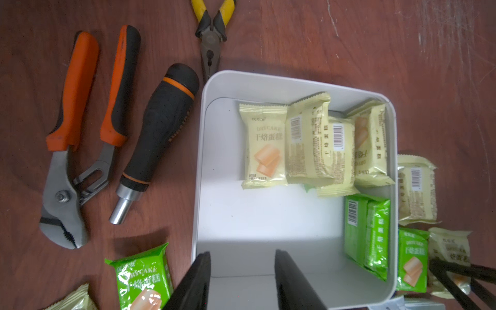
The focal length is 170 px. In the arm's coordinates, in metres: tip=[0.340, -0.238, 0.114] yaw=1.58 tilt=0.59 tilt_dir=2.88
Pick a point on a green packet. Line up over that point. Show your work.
Green packet: at (142, 270)
Going straight down, the gripper lands at: (229, 215)
Offset right in the picture ≈ -0.082 m
Offset up in the picture ≈ -0.041 m
Picture right, in the arm's axes = (cos(yaw), sin(yaw)) = (cos(1.58), sin(1.58)) = (-0.009, 1.000)
Picture up, in the arm's axes = (-sin(yaw), cos(yaw)) = (-1.000, -0.009)
Move = offset right × picture right + offset up × picture up = -0.082 × (-0.009, 1.000) + (-0.041) × (-1.000, -0.009) = (0.042, -0.082) m
Goal = tip + move = (0.340, -0.238) + (0.042, -0.082) = (0.382, -0.320) m
Distance to move = √(0.042² + (-0.082)²) = 0.092 m
Lined up already (within 0.02 m)? 0.092 ≥ 0.02, so no
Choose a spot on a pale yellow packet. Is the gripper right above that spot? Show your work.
Pale yellow packet: at (264, 118)
Going straight down, the gripper lands at: (229, 215)
Offset right in the picture ≈ 0.037 m
Offset up in the picture ≈ 0.101 m
Picture right, in the arm's axes = (cos(yaw), sin(yaw)) = (cos(1.58), sin(1.58)) = (-0.009, 1.000)
Picture up, in the arm's axes = (-sin(yaw), cos(yaw)) = (-1.000, -0.009)
Move = offset right × picture right + offset up × picture up = 0.037 × (-0.009, 1.000) + 0.101 × (-1.000, -0.009) = (-0.101, 0.036) m
Goal = tip + move = (0.340, -0.238) + (-0.101, 0.036) = (0.239, -0.202) m
Distance to move = √((-0.101)² + 0.036²) = 0.107 m
Lined up (within 0.02 m)? 0.107 ≥ 0.02, so no
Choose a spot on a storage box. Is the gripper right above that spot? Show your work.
Storage box: at (247, 223)
Going straight down, the gripper lands at: (229, 215)
Offset right in the picture ≈ 0.020 m
Offset up in the picture ≈ -0.009 m
Picture right, in the arm's axes = (cos(yaw), sin(yaw)) = (cos(1.58), sin(1.58)) = (-0.009, 1.000)
Picture up, in the arm's axes = (-sin(yaw), cos(yaw)) = (-1.000, -0.009)
Move = offset right × picture right + offset up × picture up = 0.020 × (-0.009, 1.000) + (-0.009) × (-1.000, -0.009) = (0.009, 0.020) m
Goal = tip + move = (0.340, -0.238) + (0.009, 0.020) = (0.349, -0.218) m
Distance to move = √(0.009² + 0.020²) = 0.022 m
Lined up (within 0.02 m)? 0.022 ≥ 0.02, so no
